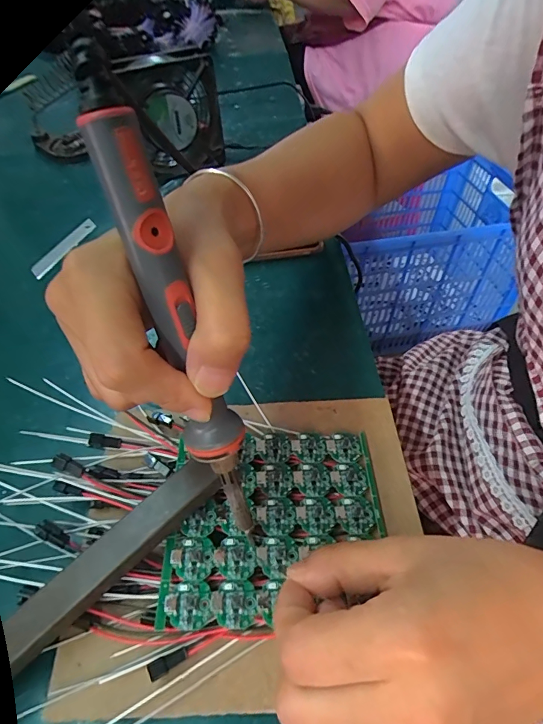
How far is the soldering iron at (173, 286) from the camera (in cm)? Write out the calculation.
Edges: (80, 34), (246, 534)
Physical size across the view ≈ 21.7 cm
Apparent size = √((246 − 80)² + (534 − 34)²) = 527 px
Focal length ≈ 420 px
Depth = focal length × physical size ÷ apparent size = 420 × 21.7 ÷ 527 = 17.3 cm
